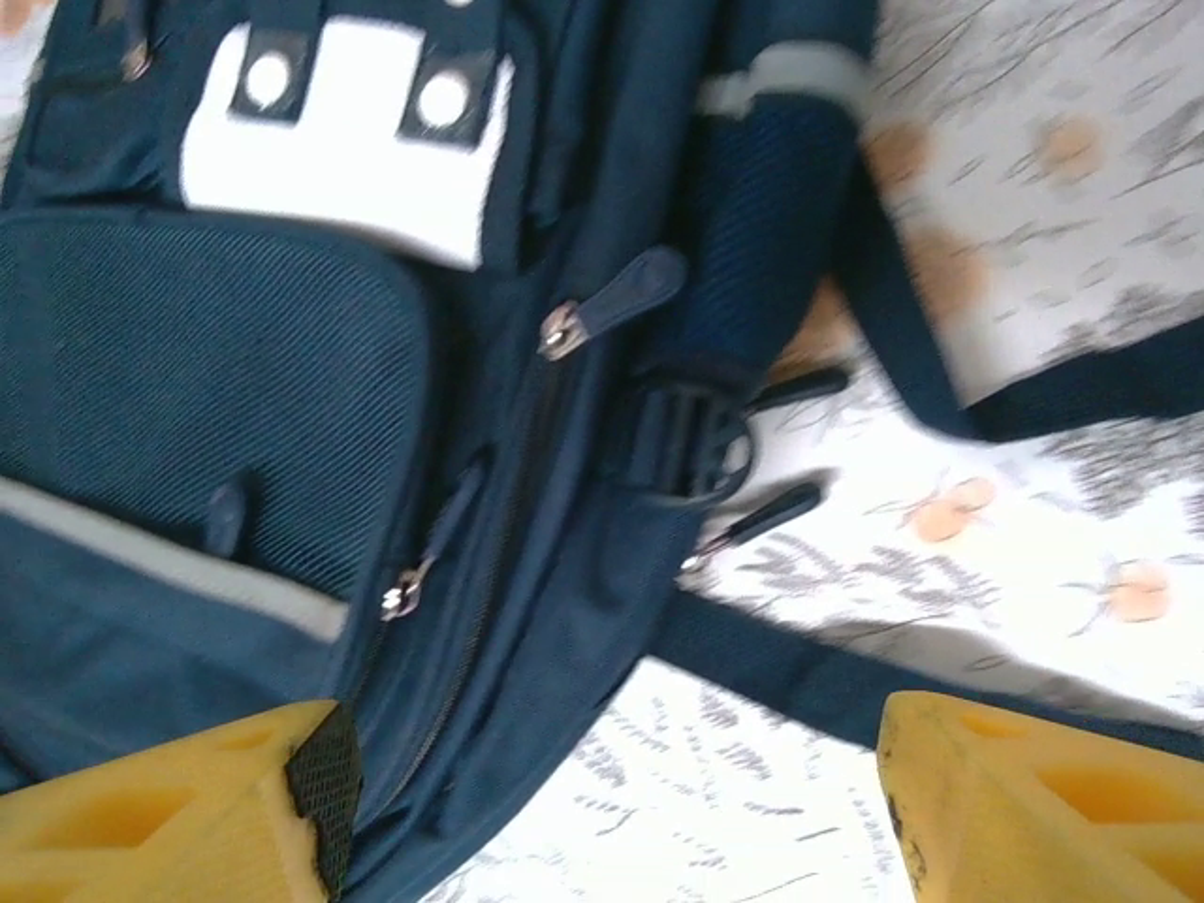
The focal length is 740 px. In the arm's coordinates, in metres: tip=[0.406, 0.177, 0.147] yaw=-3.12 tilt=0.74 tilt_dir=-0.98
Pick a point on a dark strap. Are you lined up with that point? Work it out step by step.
Dark strap: pixel (830, 687)
Spot straight below the gripper: (813, 641)
Gap right in the picture ≈ 0.004 m
Gap up in the picture ≈ -0.012 m
Picture right, in the arm's axes = (cos(yaw), sin(yaw)) = (cos(-3.12), sin(-3.12)) = (-1.000, -0.022)
Picture up, in the arm's axes = (-sin(yaw), cos(yaw)) = (0.022, -1.000)
Move = gap right · picture right + gap up · picture up = 0.004 · (-1.000, -0.022) + (-0.012) · (0.022, -1.000) = (-0.004, 0.012) m
Goal = tip + move = (0.406, 0.177) + (-0.004, 0.012) = (0.402, 0.189) m
Length of the move = √((-0.004)² + 0.012²) = 0.013 m
Lined up (within 0.02 m)? 0.013 < 0.02, so yes
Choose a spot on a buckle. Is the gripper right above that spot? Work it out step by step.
Buckle: pixel (683, 431)
Spot straight below the gripper: (813, 641)
Gap right in the picture ≈ -0.020 m
Gap up in the picture ≈ 0.054 m
Picture right, in the arm's axes = (cos(yaw), sin(yaw)) = (cos(-3.12), sin(-3.12)) = (-1.000, -0.022)
Picture up, in the arm's axes = (-sin(yaw), cos(yaw)) = (0.022, -1.000)
Move = gap right · picture right + gap up · picture up = -0.020 · (-1.000, -0.022) + 0.054 · (0.022, -1.000) = (0.021, -0.054) m
Goal = tip + move = (0.406, 0.177) + (0.021, -0.054) = (0.427, 0.123) m
Length of the move = √(0.021² + (-0.054)²) = 0.058 m
Lined up (within 0.02 m)? 0.058 ≥ 0.02, so no
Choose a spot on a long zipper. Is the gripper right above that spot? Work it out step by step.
Long zipper: pixel (649, 281)
Spot straight below the gripper: (813, 641)
Gap right in the picture ≈ -0.020 m
Gap up in the picture ≈ 0.086 m
Picture right, in the arm's axes = (cos(yaw), sin(yaw)) = (cos(-3.12), sin(-3.12)) = (-1.000, -0.022)
Picture up, in the arm's axes = (-sin(yaw), cos(yaw)) = (0.022, -1.000)
Move = gap right · picture right + gap up · picture up = -0.020 · (-1.000, -0.022) + 0.086 · (0.022, -1.000) = (0.022, -0.086) m
Goal = tip + move = (0.406, 0.177) + (0.022, -0.086) = (0.428, 0.091) m
Length of the move = √(0.022² + (-0.086)²) = 0.089 m
Lined up (within 0.02 m)? 0.089 ≥ 0.02, so no
